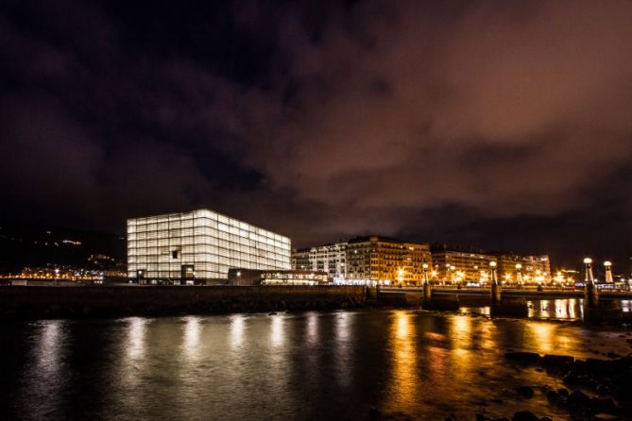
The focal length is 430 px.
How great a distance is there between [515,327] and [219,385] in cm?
3444

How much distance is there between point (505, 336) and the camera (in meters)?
37.2

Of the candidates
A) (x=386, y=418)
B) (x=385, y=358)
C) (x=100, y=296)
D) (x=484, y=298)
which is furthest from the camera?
(x=484, y=298)

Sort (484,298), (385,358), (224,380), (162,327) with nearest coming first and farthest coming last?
1. (224,380)
2. (385,358)
3. (162,327)
4. (484,298)

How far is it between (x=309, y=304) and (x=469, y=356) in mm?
48035

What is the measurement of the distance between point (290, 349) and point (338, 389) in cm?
1147

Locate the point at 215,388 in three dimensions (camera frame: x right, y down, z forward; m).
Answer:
(-4.74, 8.43, 20.36)

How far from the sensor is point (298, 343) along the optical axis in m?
33.9

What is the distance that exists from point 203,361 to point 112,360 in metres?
5.62

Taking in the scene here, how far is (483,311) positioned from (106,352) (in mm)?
59386

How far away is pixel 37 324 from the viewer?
43.3 meters

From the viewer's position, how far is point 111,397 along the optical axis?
18.7 metres

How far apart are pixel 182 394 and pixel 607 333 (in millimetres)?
36204

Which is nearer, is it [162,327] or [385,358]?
[385,358]

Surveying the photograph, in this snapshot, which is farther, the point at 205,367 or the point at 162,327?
the point at 162,327

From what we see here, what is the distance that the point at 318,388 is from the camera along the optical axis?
2023cm

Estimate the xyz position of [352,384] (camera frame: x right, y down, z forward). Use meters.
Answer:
(1.77, 8.39, 20.69)

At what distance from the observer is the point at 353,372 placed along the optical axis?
23.5 meters

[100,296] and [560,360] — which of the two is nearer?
[560,360]

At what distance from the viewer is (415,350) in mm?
30438

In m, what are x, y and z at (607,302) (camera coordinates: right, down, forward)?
(30.31, 9.57, 44.66)

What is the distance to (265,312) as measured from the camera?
208ft

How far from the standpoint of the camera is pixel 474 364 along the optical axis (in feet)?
81.9
